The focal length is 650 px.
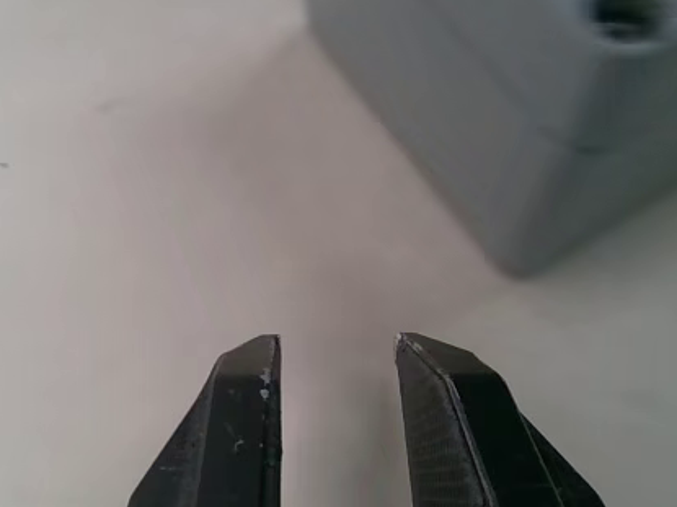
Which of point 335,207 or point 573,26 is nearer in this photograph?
point 573,26

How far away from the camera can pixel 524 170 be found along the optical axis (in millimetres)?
91

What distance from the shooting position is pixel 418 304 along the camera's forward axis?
11.4cm

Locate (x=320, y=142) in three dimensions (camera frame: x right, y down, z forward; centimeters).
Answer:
(-0.4, -2.2, 13.1)

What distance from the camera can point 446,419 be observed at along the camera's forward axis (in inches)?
2.85

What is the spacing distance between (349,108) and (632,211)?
2.21 inches

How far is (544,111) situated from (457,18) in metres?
0.017

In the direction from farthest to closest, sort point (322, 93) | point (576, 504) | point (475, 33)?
point (322, 93) > point (475, 33) > point (576, 504)

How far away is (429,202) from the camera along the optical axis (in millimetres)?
124

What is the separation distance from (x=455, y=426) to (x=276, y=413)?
0.020 m

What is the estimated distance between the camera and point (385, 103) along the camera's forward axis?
124 millimetres

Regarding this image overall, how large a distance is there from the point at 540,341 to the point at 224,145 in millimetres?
71

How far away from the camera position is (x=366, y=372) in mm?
106

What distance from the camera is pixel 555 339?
111 mm

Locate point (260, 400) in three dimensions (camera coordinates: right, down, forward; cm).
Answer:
(-0.9, 1.7, 7.2)

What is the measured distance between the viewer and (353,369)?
10.6 centimetres

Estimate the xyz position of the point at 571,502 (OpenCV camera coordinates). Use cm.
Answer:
(2.3, 2.5, 6.4)

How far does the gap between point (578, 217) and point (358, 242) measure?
0.124 feet

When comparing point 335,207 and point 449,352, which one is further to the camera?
point 335,207

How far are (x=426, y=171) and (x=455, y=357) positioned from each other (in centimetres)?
5.0

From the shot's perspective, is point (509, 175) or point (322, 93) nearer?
point (509, 175)

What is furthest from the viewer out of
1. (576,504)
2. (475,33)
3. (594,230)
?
(594,230)

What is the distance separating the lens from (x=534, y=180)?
9.1cm
